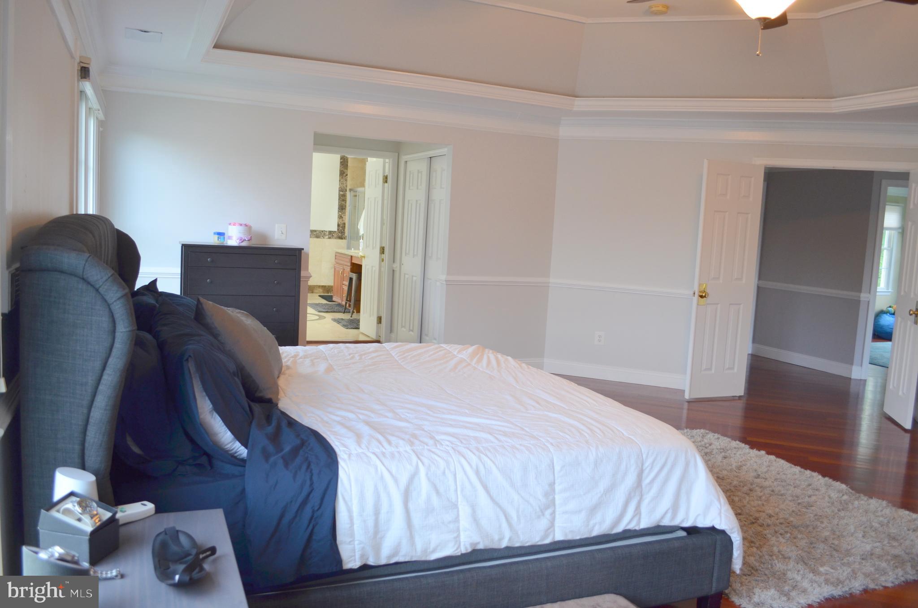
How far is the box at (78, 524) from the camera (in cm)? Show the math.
Endpoints: (37, 528), (119, 528)
Actual size ~ 18.0 cm
Size in pixels = 119 - 37 = 82 px
Focal length ~ 690 px
Distance from the camera = focal length * actual size / size in pixels = 690 * 18.0 / 82 = 151.5 cm
